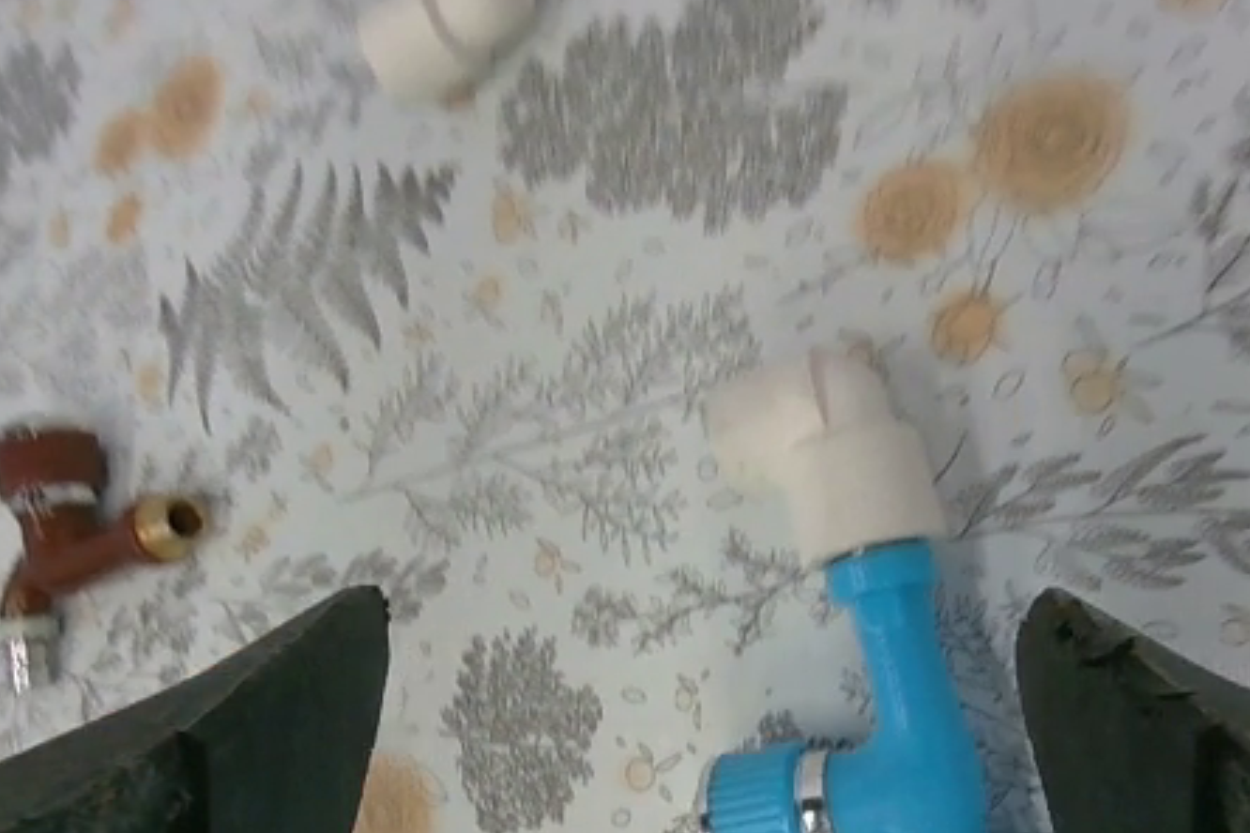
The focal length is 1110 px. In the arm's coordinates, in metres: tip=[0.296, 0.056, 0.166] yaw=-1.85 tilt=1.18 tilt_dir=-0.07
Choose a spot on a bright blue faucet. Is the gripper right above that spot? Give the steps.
Bright blue faucet: pixel (792, 814)
Going straight down, the gripper lands at: (941, 676)
Gap right in the image ~ -0.035 m
Gap up in the image ~ -0.031 m
Image right, in the arm's axes = (cos(yaw), sin(yaw)) = (cos(-1.85), sin(-1.85)) = (-0.276, -0.961)
Image up, in the arm's axes = (-sin(yaw), cos(yaw)) = (0.961, -0.276)
Move = gap right * image right + gap up * image up = -0.035 * (-0.276, -0.961) + (-0.031) * (0.961, -0.276) = (-0.020, 0.042) m
Goal = tip + move = (0.296, 0.056) + (-0.020, 0.042) = (0.276, 0.098) m
Length of the move = sqrt((-0.020)**2 + 0.042**2) = 0.047 m
Lined up (within 0.02 m)? 0.047 >= 0.02, so no
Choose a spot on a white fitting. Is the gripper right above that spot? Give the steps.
White fitting: pixel (812, 429)
Going straight down, the gripper lands at: (941, 676)
Gap right in the image ~ -0.026 m
Gap up in the image ~ 0.061 m
Image right, in the arm's axes = (cos(yaw), sin(yaw)) = (cos(-1.85), sin(-1.85)) = (-0.276, -0.961)
Image up, in the arm's axes = (-sin(yaw), cos(yaw)) = (0.961, -0.276)
Move = gap right * image right + gap up * image up = -0.026 * (-0.276, -0.961) + 0.061 * (0.961, -0.276) = (0.066, 0.008) m
Goal = tip + move = (0.296, 0.056) + (0.066, 0.008) = (0.362, 0.064) m
Length of the move = sqrt(0.066**2 + 0.008**2) = 0.066 m
Lined up (within 0.02 m)? 0.066 >= 0.02, so no
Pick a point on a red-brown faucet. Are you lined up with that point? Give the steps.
Red-brown faucet: pixel (49, 468)
Going straight down, the gripper lands at: (941, 676)
Gap right in the image ~ -0.342 m
Gap up in the image ~ 0.093 m
Image right, in the arm's axes = (cos(yaw), sin(yaw)) = (cos(-1.85), sin(-1.85)) = (-0.276, -0.961)
Image up, in the arm's axes = (-sin(yaw), cos(yaw)) = (0.961, -0.276)
Move = gap right * image right + gap up * image up = -0.342 * (-0.276, -0.961) + 0.093 * (0.961, -0.276) = (0.184, 0.303) m
Goal = tip + move = (0.296, 0.056) + (0.184, 0.303) = (0.480, 0.359) m
Length of the move = sqrt(0.184**2 + 0.303**2) = 0.354 m
Lined up (within 0.02 m)? 0.354 >= 0.02, so no
